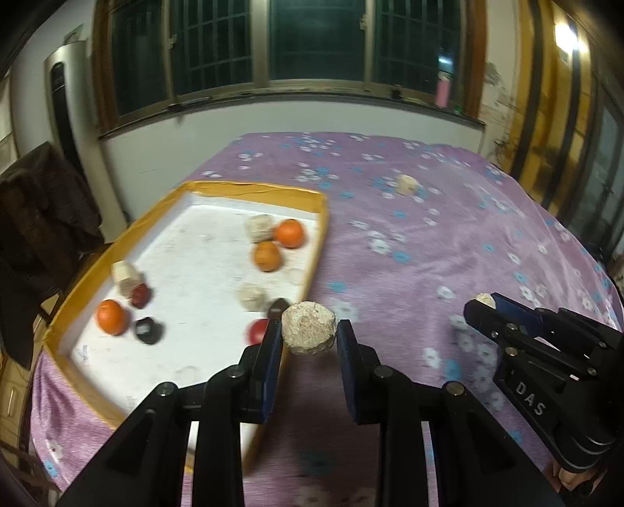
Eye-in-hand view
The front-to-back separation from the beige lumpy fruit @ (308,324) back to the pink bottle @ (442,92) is 809 millimetres.
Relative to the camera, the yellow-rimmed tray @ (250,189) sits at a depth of 315 millimetres.
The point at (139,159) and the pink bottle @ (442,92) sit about 2000 millimetres from each other.
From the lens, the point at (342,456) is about 123 millimetres away.
